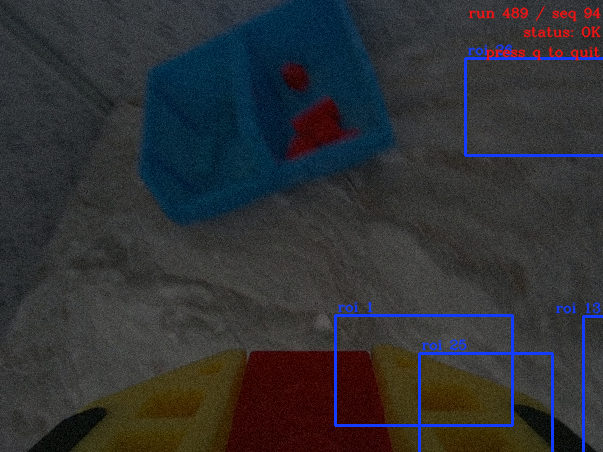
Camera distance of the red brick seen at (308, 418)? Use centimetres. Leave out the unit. 7.1
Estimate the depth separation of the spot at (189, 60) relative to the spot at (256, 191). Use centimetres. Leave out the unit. 7.1
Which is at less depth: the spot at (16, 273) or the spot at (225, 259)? spot at (225, 259)
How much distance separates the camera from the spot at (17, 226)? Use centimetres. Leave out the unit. 64.6
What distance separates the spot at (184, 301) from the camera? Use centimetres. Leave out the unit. 48.3
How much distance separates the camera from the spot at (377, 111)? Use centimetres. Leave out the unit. 40.2
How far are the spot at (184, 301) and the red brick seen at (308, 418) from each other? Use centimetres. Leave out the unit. 44.4
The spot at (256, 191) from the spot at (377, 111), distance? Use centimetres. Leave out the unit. 17.5
